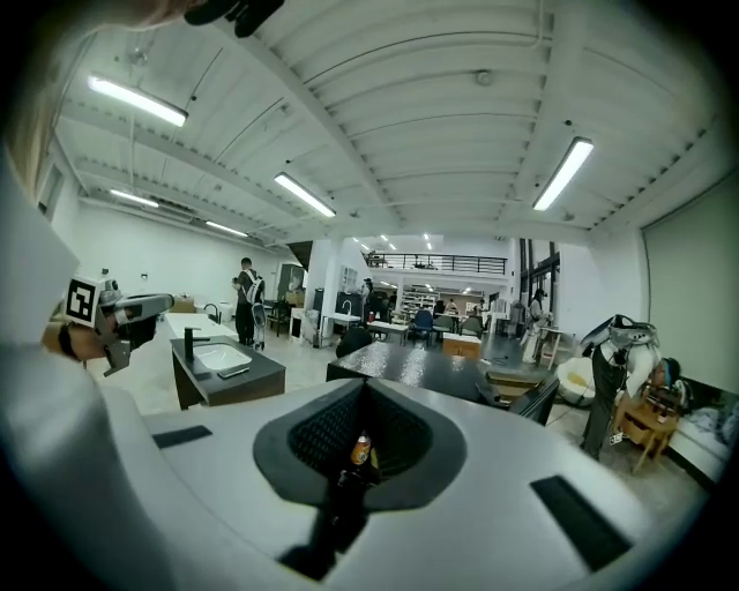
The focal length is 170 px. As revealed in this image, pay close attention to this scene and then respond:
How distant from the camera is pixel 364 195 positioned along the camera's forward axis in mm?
2657

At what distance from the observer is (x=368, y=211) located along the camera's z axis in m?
3.19

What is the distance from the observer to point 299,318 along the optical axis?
12.415ft

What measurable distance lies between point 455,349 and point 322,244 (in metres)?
4.07

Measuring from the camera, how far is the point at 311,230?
4.39 metres

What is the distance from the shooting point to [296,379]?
2.17 meters

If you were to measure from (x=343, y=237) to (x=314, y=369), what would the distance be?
2978mm

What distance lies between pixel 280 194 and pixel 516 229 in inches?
168.51

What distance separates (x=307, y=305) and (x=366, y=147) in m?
3.74

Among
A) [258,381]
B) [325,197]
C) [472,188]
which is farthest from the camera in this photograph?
[325,197]

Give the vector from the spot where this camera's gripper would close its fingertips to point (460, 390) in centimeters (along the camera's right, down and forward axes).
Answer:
(19.2, 14.2, 19.8)

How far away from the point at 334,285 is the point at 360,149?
9.300 feet

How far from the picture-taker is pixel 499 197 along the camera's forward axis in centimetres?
202.6

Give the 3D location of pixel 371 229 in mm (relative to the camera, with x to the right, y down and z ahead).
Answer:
(50, -1434, 3693)

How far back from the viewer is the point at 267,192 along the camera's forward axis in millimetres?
2637

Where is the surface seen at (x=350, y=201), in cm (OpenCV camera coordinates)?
(-32.9, -165.7, 288.6)

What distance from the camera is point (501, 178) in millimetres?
1634

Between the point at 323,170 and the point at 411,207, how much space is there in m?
1.57

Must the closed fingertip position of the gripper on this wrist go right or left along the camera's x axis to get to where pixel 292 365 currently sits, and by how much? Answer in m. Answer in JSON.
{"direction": "left", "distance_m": 1.227}

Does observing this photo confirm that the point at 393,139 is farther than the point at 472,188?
No

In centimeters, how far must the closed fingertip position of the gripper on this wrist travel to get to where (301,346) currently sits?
394.2

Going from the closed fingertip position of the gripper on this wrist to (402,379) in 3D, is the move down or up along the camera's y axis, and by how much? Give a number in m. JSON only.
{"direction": "down", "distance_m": 0.129}

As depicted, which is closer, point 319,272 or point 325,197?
point 325,197

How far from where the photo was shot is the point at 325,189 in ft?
8.43

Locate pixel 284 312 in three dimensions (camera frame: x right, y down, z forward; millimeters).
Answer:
(-2268, 480, 4425)

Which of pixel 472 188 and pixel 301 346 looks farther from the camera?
pixel 301 346

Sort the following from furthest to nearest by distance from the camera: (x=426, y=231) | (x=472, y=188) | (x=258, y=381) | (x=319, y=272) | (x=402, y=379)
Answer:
1. (x=319, y=272)
2. (x=426, y=231)
3. (x=472, y=188)
4. (x=258, y=381)
5. (x=402, y=379)
